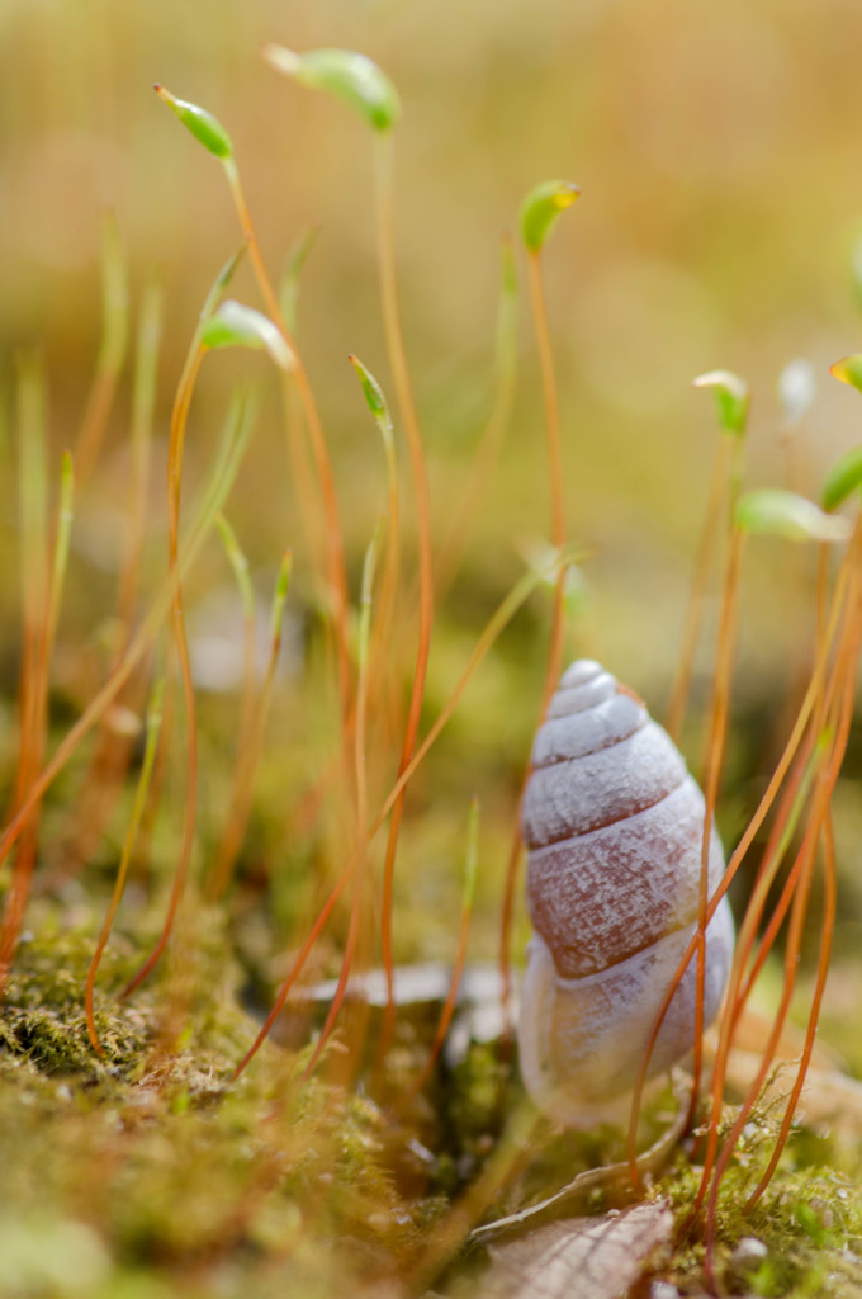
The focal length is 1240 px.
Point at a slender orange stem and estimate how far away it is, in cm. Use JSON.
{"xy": [421, 535], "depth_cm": 2.8}
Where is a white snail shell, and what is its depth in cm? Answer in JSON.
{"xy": [611, 901], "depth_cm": 2.7}
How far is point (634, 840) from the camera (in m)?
0.03
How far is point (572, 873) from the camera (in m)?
0.03
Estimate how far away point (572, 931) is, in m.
0.03
